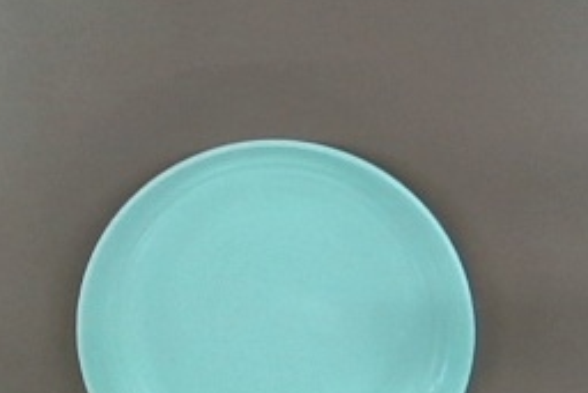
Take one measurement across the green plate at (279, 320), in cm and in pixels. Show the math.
Physical size ≈ 19.8 cm
Edge pixels: (79, 330), (472, 330)
Size in the image = 472 - 79 = 393 px
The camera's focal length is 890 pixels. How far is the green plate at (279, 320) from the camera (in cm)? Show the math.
Distance from the camera = focal length · physical size / size in the image = 890 · 19.8 / 393 = 44.8 cm
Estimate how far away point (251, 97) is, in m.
0.453
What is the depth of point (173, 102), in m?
0.456
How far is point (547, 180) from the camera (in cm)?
45.0
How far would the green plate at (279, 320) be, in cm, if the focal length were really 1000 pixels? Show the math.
Distance from the camera = focal length · physical size / size in the image = 1000 · 19.8 / 393 = 50.4 cm
